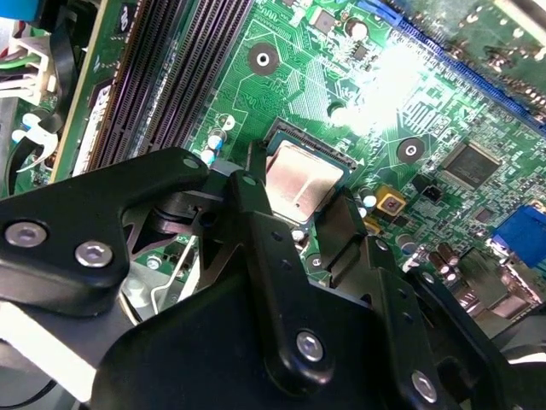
Which is closer: pixel x=421, y=153, pixel x=186, y=321?
Answer: pixel x=186, y=321
For this image, determine the depth of the cpu seen at x=300, y=180.
Answer: Its depth is about 147 mm.
How much further away from here is pixel x=386, y=55 than pixel x=108, y=228?
Answer: Depth difference is 58 mm.
Give me the range from the camera to pixel x=264, y=159.
Answer: Roughly 136 mm from the viewpoint.
distance from camera to pixel x=414, y=175?
Answer: It's roughly 156 mm from the lens.
Say the depth of pixel x=368, y=287.
Answer: 100 mm, roughly.
